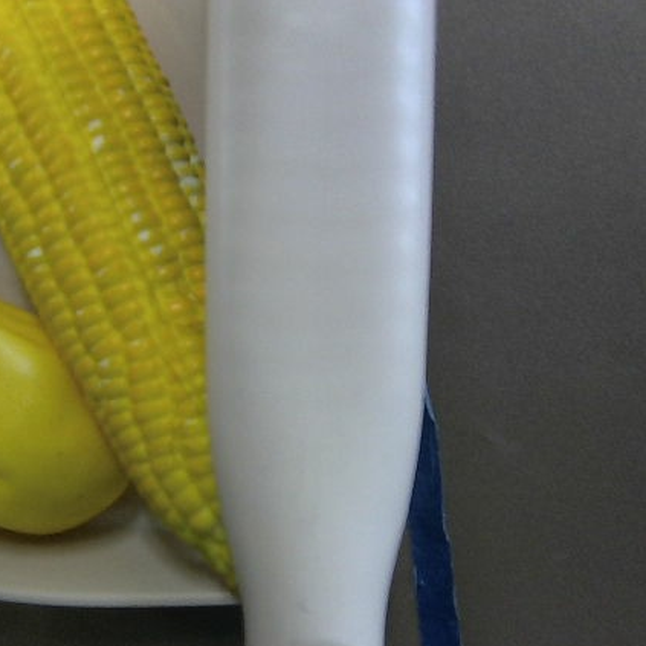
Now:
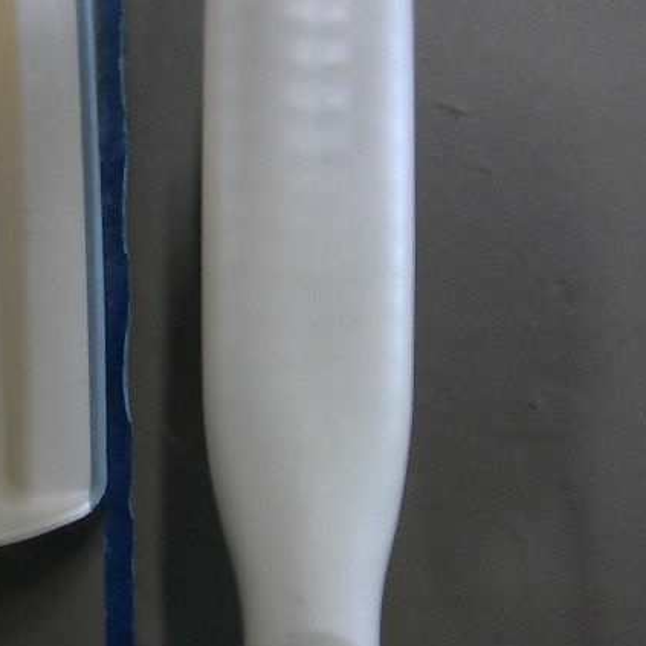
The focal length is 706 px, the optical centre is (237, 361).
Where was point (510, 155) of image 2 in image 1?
out of view
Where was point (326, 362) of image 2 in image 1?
moved
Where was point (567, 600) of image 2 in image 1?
out of view
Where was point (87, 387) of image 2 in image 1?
hidden
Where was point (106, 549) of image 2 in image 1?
[426, 590]
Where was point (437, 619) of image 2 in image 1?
out of view
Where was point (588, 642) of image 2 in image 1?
out of view
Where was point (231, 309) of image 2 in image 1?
moved
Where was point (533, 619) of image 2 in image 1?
out of view
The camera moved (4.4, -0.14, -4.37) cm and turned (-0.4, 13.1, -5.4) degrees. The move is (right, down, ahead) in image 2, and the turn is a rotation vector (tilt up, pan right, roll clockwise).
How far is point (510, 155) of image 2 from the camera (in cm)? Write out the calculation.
In image 1: out of view, so can't triangulate
Depth by eye ≈ 21.5 cm
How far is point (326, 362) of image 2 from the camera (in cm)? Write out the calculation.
In image 1: it moved, so can't triangulate
Depth by eye ≈ 13.5 cm
